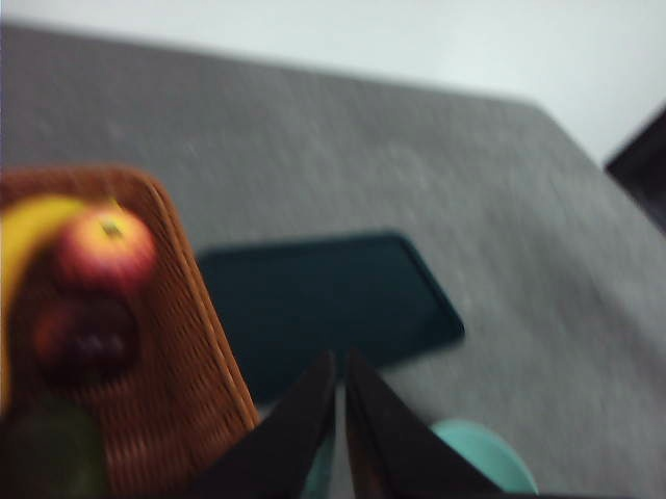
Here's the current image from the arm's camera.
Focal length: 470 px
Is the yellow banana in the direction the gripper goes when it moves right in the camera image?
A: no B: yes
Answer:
A
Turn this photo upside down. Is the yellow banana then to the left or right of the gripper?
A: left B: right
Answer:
B
